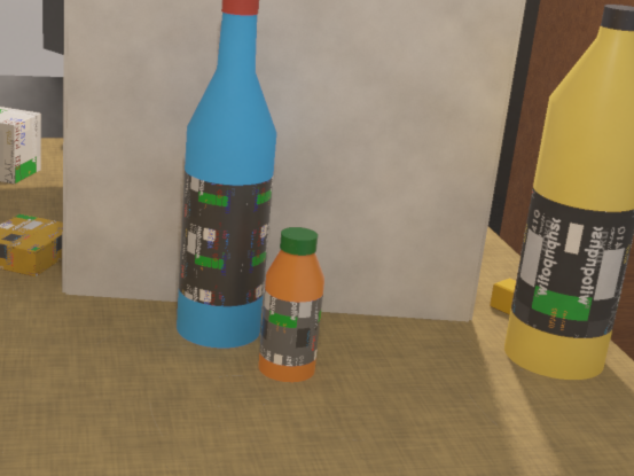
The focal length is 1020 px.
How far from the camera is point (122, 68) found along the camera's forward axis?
88.6cm

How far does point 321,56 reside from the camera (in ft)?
2.931

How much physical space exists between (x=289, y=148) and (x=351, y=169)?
0.060 meters

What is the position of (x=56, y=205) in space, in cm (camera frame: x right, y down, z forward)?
(-30.4, -3.8, 118.1)

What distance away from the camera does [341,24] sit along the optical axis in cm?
88.4

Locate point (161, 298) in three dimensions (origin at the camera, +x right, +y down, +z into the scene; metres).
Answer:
(-0.148, 0.058, 0.967)

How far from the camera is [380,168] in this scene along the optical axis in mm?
933

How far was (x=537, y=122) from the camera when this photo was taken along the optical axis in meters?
2.801

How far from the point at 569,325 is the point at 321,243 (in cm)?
23.1

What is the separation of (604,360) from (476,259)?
0.475 feet

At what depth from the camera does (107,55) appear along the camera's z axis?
0.881m

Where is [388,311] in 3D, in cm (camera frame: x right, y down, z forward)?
(6.8, 7.0, 98.5)

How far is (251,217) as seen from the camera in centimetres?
85.5

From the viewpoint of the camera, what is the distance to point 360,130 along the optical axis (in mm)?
919

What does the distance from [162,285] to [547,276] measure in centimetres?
35.0

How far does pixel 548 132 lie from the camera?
860 millimetres

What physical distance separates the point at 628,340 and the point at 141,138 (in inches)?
75.52
